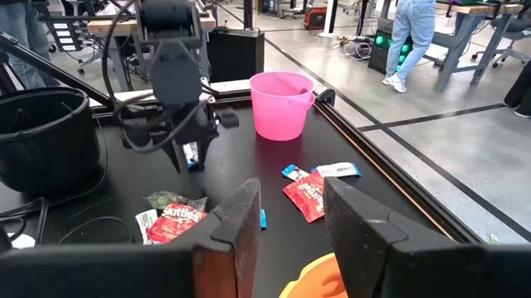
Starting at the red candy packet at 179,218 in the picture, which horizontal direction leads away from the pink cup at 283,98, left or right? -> Left
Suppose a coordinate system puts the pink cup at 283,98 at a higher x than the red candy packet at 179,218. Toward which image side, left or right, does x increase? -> Right
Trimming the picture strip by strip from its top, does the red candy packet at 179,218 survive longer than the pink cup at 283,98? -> Yes
